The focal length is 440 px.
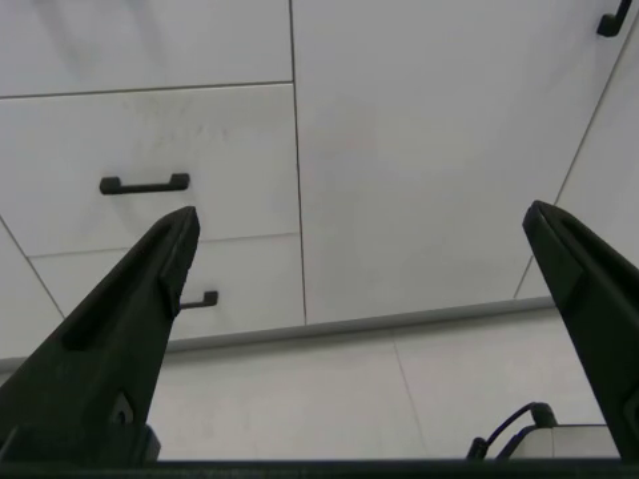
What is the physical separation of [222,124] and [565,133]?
1.476 feet

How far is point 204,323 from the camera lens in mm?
726

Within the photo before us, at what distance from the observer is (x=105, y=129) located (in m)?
0.50

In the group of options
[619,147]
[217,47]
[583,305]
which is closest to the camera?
[583,305]

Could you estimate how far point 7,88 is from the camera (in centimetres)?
45.8

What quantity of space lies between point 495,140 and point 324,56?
0.841 ft

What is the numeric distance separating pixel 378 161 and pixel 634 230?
19.44 inches

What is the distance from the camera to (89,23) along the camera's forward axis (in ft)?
1.41

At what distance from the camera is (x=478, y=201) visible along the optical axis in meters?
0.63

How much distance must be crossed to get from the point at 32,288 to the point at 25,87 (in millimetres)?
300

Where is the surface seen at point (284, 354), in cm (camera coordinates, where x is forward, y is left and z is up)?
(83.7, 6.7, -22.3)

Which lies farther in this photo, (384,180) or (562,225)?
(384,180)

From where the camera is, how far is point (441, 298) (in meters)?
0.77

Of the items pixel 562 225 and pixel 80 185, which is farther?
pixel 80 185

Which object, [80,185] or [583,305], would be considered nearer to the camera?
[583,305]

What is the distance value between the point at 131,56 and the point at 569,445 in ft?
2.15

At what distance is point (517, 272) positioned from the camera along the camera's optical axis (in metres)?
0.75

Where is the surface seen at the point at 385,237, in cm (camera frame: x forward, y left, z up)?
(65.3, -10.0, 0.3)

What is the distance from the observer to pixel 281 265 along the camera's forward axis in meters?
0.66

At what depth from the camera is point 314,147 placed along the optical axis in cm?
54.2

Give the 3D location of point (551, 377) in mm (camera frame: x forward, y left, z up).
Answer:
(792, -438, -259)

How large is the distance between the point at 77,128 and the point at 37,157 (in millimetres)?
63

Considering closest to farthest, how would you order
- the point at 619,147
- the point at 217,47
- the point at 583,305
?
1. the point at 583,305
2. the point at 217,47
3. the point at 619,147
